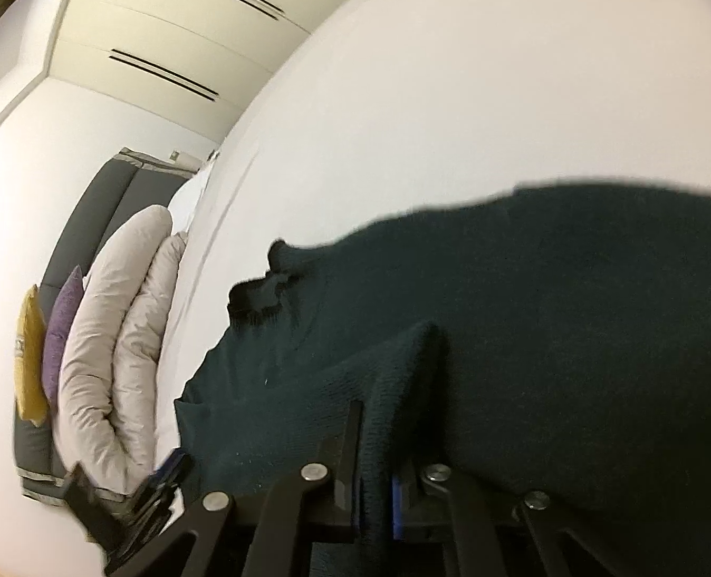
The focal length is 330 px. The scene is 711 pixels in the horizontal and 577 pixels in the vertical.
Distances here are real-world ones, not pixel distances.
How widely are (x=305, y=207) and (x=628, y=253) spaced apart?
25.6 centimetres

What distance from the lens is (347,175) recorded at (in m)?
0.246

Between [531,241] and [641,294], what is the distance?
0.045 metres

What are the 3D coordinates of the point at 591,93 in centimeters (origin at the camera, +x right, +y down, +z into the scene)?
(10.8, -9.8, 10.2)

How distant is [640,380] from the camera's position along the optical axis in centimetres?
6.1

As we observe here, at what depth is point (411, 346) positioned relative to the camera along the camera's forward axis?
4.33 inches

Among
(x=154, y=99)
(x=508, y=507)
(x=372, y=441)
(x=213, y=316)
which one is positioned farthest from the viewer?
(x=154, y=99)

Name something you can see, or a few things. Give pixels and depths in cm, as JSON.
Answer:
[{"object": "sweater", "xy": [396, 371], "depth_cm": 10.6}]

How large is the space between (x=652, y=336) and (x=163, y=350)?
0.923 meters

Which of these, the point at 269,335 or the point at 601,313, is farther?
the point at 269,335

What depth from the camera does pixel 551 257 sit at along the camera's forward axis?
0.097 meters

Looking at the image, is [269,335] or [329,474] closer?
[329,474]

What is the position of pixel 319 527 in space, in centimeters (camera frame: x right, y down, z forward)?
(-0.9, 5.3, 5.8)

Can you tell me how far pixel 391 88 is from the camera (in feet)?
0.821

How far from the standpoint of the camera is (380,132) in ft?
0.763

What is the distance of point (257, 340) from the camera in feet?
0.820

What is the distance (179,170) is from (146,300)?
1.402 meters

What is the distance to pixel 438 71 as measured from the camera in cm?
20.4
